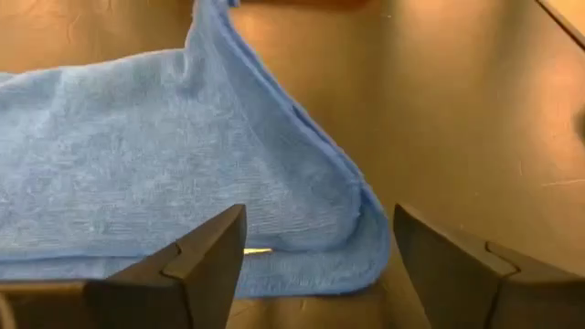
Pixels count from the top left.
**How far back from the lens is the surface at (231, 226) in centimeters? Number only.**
8.6

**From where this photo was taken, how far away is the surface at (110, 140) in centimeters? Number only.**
17.1

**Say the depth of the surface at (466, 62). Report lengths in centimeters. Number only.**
19.9

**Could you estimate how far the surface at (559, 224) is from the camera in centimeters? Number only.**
14.0

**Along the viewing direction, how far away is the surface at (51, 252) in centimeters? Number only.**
14.0

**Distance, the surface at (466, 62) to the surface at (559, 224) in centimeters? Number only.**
11.6

